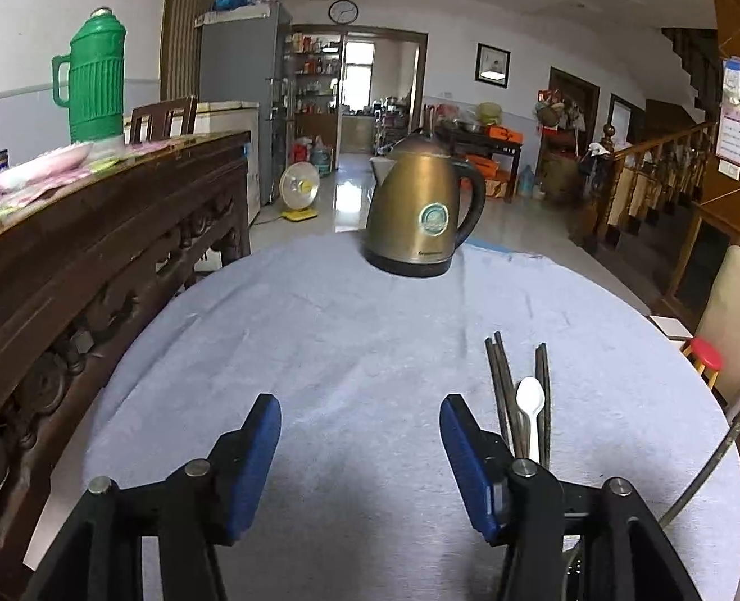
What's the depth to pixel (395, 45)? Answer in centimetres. Roughly 359.5 centimetres.
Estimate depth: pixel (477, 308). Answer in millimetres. Roughly 491 millimetres.
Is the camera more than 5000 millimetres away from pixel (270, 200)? No.
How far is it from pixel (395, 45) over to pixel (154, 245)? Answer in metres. Roughly 4.605 metres.
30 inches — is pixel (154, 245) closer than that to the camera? Yes.
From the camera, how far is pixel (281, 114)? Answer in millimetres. Roughly 2774 millimetres.
